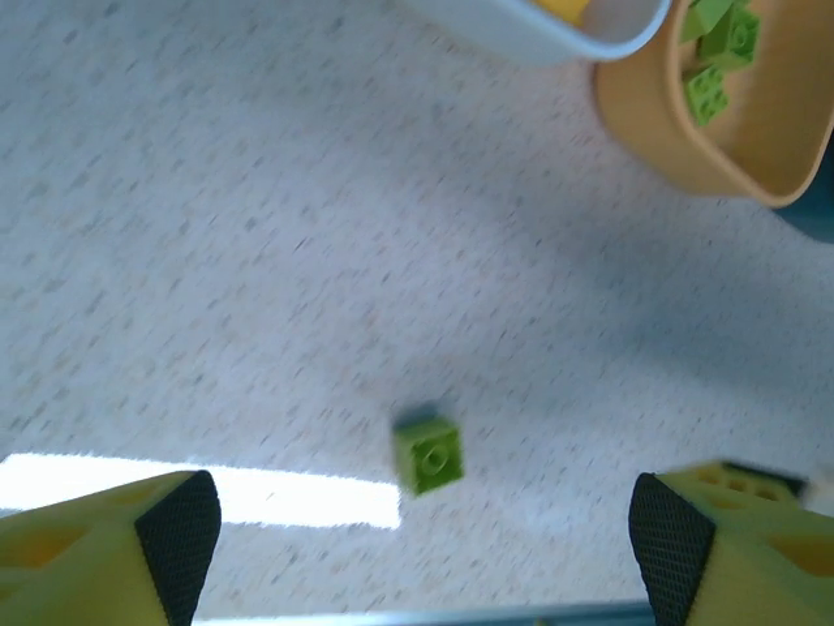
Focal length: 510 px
the on-screen vertical direction for getting the light green lego at [705, 94] to the green brick at [426, 446] is down
Since the light green lego at [705, 94] won't move, the white container at [516, 29] must go to the right in the image to meet it.
Pushing the white container at [516, 29] to the light green lego at [705, 94] moves it, in depth from the camera, farther
In this photo, the way the orange container at [760, 150] must go, left or right, to reach the green brick at [426, 446] is left.
In image terms, the vertical direction the orange container at [760, 150] must move to reach the white container at [516, 29] is up.
Along the camera's depth axis, the white container at [516, 29] relative to the orange container at [760, 150] is closer.
